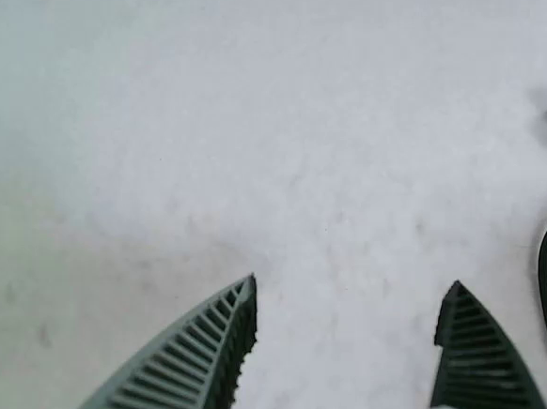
How far is the spot at pixel (x=19, y=7) from me, looking through this camera? (Unit: millimetres)
Answer: Approximately 267 mm
In terms of depth, which comes first from the camera: the spot at pixel (x=79, y=37) or the spot at pixel (x=140, y=247)?
Answer: The spot at pixel (x=140, y=247)
The spot at pixel (x=289, y=80) to the spot at pixel (x=34, y=181), how far? (Unit: millimetres)
Answer: Approximately 150 mm
How far off is the spot at pixel (x=289, y=80) from whoever took this picture? (Unit: millimetres)
Answer: Approximately 252 mm
How far is the spot at pixel (x=151, y=306) to the spot at pixel (x=19, y=7)? (Unit: millimetres)
Answer: Approximately 209 mm
camera to the spot at pixel (x=34, y=181) distance pls
(Unit: millimetres)
Answer: Approximately 223 mm
Estimate the real-world distance between the spot at pixel (x=84, y=71) and the spot at pixel (x=79, y=37). (Unit: millimetres)
Answer: Approximately 26 mm
Which is further into the scene, the spot at pixel (x=151, y=306) or the spot at pixel (x=84, y=71)?
Answer: The spot at pixel (x=84, y=71)
